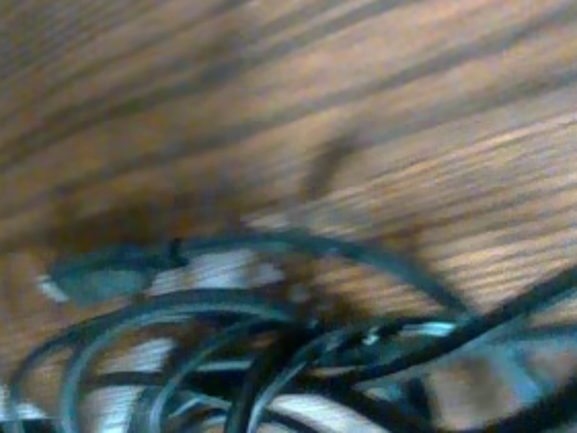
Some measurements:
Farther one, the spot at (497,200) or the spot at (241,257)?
The spot at (241,257).
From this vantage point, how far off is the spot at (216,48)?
0.122 m.
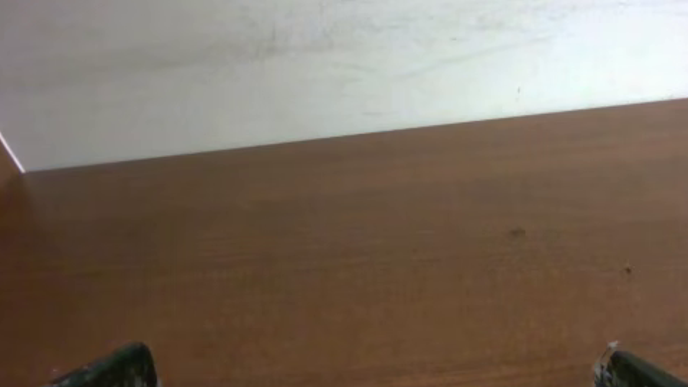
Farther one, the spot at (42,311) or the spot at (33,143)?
The spot at (33,143).
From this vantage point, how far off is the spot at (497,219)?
0.405 m.
